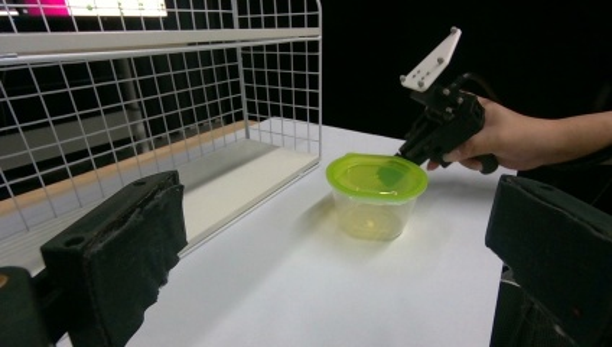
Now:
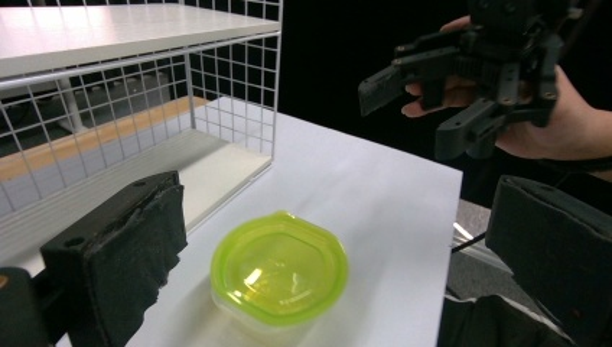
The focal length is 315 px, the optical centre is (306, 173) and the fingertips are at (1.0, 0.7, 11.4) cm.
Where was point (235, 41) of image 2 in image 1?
[281, 41]
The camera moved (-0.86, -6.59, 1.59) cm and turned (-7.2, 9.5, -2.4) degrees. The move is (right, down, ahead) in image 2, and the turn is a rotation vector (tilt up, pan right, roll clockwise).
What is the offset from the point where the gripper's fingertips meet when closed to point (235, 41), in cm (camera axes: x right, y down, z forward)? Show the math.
Same point in image 1: (281, 41)
Lens distortion: small
Without the rotation = (281, 41) rotated by (7.2, -9.5, 2.4) degrees = (231, -15)
Shift in y = -15 - 41 = -56 px
Pixels from centre = -15 - 173 = -188 px
Depth = (focal length × move down - pixels from centre × move ahead) / shift = (315 × (-6.59) - (-188) × 1.59) / (-56) = (-2075.85 - (-298.92)) / (-56) = -1776.93 / (-56) = 31.7 cm
Right of the camera ≈ -7.2 cm
Down from the camera ≈ -13.5 cm
Offset = (right, down, depth) - fingertips = (-7.2, -13.5, 31.7) - (1.0, 0.7, 11.4) = (-8.2, -14.2, 20.3) cm
Between the fingers? no
